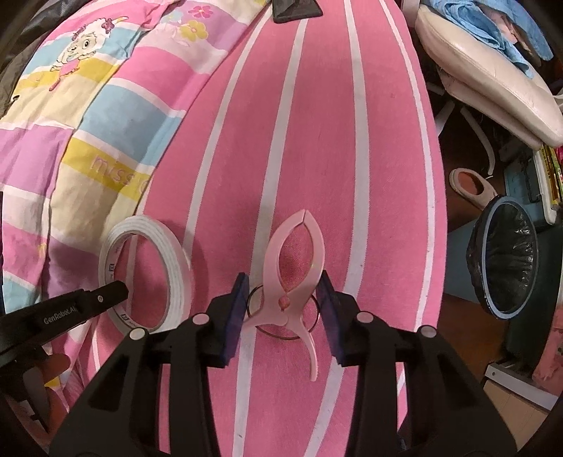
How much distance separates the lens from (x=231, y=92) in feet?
0.627

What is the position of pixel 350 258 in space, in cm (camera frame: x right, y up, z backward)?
(4.6, -2.3, -14.2)

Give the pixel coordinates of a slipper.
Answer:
[471, 186]

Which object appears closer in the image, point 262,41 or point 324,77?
point 324,77

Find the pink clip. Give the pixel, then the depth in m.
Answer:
[296,266], 0.144 m

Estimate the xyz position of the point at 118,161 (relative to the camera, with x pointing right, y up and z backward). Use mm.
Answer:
(-167, 64, -167)

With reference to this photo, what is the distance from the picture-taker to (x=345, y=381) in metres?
0.126

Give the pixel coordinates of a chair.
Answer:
(485,77)

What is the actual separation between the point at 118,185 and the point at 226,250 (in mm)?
146

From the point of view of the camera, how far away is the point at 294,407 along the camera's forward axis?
125 millimetres

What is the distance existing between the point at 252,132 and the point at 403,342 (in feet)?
0.594

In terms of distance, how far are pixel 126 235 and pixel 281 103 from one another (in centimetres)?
18.2

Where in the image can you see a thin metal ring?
(271, 330)

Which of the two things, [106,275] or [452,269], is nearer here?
[106,275]

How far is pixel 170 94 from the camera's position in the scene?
0.608 ft

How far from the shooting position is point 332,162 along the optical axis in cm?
15.6

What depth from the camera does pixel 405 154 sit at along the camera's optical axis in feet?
0.495

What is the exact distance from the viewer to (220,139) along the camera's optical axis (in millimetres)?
180

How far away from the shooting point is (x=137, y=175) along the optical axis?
18.9 cm

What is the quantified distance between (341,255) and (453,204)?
0.716 meters

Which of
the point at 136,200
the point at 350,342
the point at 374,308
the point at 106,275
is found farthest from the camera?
the point at 136,200
